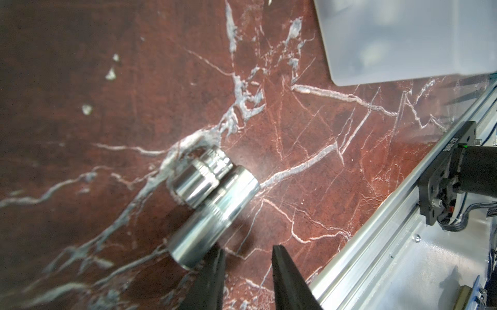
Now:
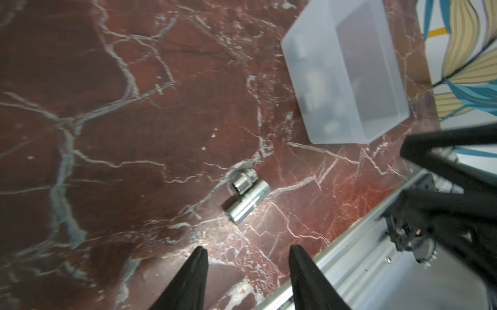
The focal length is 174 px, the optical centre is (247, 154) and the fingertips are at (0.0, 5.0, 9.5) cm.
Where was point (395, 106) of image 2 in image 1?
out of view
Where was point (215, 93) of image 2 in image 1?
out of view
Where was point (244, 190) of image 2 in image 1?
[203, 196]
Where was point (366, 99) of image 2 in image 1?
out of view
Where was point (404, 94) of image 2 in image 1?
out of view
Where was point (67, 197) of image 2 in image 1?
out of view
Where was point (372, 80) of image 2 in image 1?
out of view
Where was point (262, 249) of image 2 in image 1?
[251, 277]
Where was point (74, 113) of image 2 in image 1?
out of view
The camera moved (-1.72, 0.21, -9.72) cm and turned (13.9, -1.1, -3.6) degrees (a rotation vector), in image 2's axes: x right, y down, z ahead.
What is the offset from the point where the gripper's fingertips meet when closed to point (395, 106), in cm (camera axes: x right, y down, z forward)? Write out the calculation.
In image 1: out of view, so can't triangulate
Depth ~ 22.0 cm
Right of the camera ~ 18.8 cm
Down from the camera ~ -5.8 cm
From the fingertips = (right, down, depth) - fingertips = (18.8, -5.8, 22.0) - (0.0, 5.0, 9.5) = (18.8, -10.8, 12.5) cm
Would closing now pinch that exact spot? no
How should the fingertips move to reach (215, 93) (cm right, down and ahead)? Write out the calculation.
In image 1: out of view, so can't triangulate
Depth ~ 17.6 cm
Right of the camera ~ -3.2 cm
Down from the camera ~ -5.8 cm
From the fingertips = (right, down, depth) - fingertips = (-3.2, -5.8, 17.6) - (0.0, 5.0, 9.5) = (-3.2, -10.8, 8.1) cm
Would closing now pinch that exact spot? no
